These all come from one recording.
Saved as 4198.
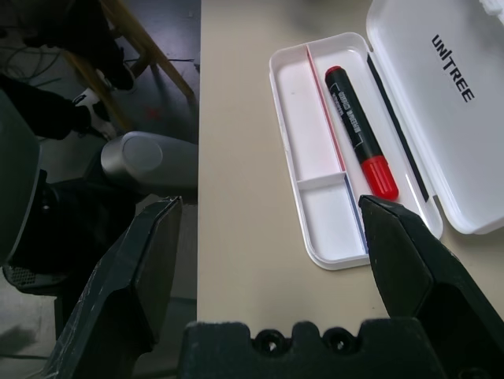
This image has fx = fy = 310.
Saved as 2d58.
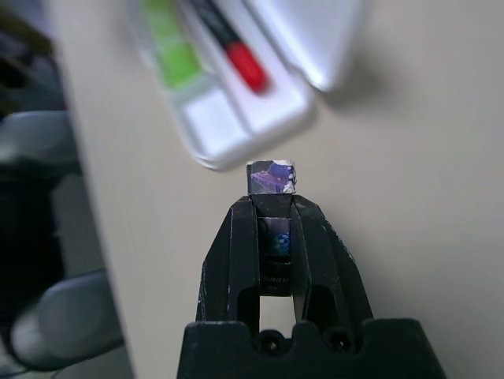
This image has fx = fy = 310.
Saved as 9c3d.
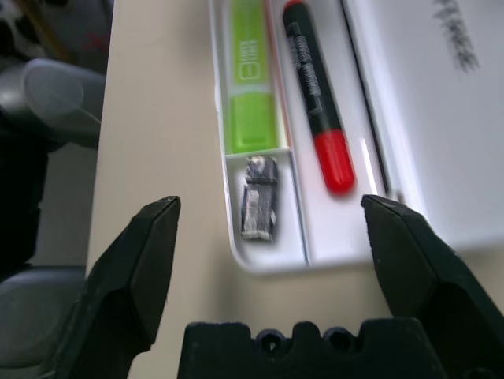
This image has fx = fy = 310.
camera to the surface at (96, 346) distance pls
approximately 0.066 meters
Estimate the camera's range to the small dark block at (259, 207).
approximately 0.157 meters
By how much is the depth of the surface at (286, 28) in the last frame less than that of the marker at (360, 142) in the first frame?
0.033 meters
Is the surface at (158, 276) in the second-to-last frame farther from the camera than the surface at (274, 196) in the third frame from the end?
nope
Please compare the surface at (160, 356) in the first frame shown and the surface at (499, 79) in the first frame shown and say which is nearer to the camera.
the surface at (499, 79) in the first frame shown
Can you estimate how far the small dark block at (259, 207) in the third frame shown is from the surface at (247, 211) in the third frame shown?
approximately 0.006 meters
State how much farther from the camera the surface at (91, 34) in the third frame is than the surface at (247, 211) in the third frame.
approximately 1.005 meters
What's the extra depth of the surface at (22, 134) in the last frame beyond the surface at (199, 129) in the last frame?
approximately 0.145 meters
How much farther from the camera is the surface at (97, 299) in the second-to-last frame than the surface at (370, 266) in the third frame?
0.189 meters
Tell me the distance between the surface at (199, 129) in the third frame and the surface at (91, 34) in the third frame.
approximately 1.248 meters
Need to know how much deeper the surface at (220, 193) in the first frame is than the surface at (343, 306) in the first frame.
approximately 0.054 meters
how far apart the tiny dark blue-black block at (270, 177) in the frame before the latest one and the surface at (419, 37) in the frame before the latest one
approximately 0.181 meters
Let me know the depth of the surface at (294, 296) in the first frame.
approximately 0.203 meters
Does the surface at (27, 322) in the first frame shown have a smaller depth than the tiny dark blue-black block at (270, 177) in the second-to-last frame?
nope
